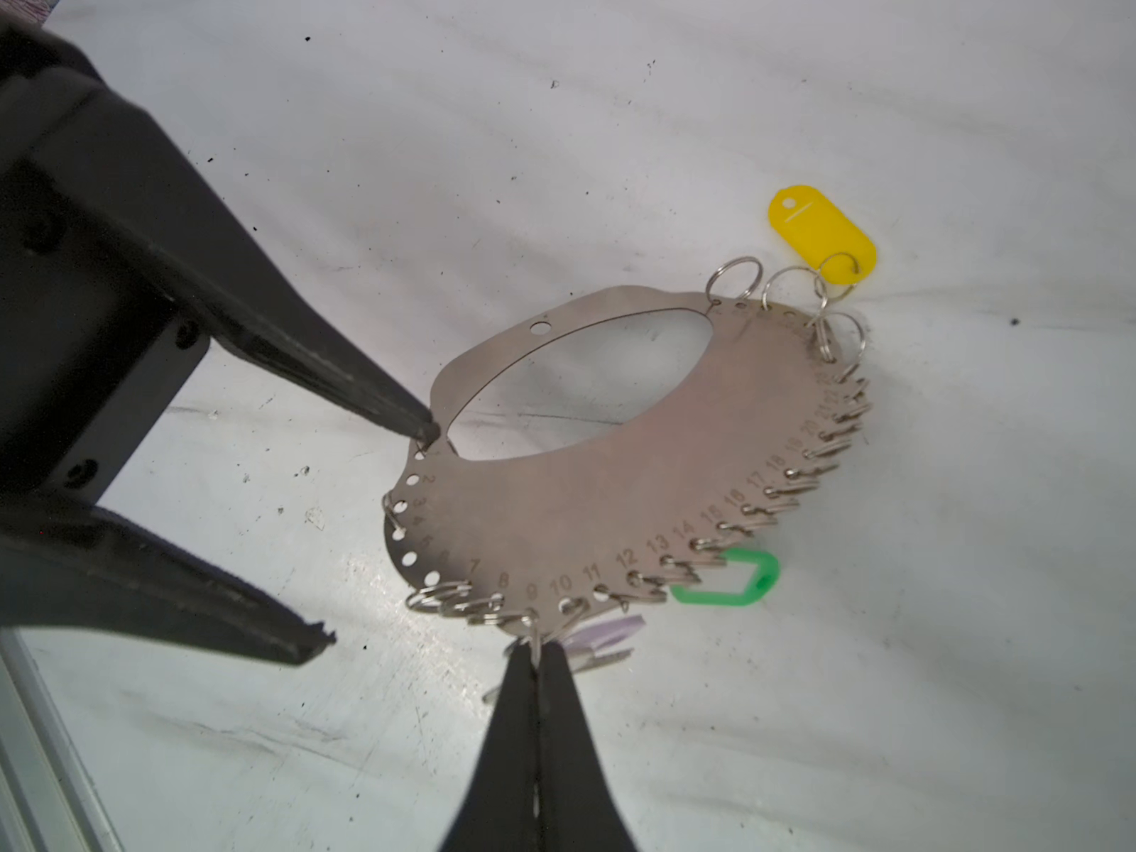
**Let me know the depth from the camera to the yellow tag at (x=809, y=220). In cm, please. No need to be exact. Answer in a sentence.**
In camera coordinates, the yellow tag at (x=809, y=220) has a depth of 20 centimetres.

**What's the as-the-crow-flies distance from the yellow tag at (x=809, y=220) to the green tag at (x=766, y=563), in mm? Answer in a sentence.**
Taking depth into account, the yellow tag at (x=809, y=220) and the green tag at (x=766, y=563) are 133 millimetres apart.

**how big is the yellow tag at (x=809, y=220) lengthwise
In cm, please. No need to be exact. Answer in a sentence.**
In real life, the yellow tag at (x=809, y=220) is about 5 centimetres long.

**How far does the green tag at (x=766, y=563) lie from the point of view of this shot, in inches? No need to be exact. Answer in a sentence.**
In this image, the depth of the green tag at (x=766, y=563) is roughly 7 inches.

